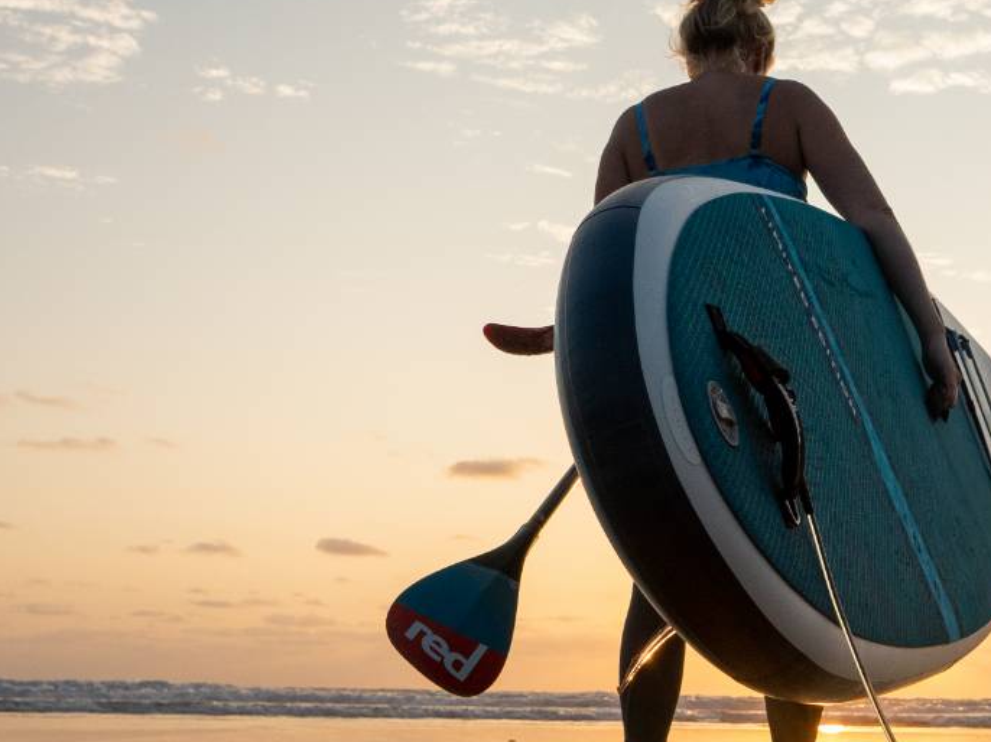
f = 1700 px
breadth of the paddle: 0.21 m
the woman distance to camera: 3.06 m
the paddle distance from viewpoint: 3.30 m
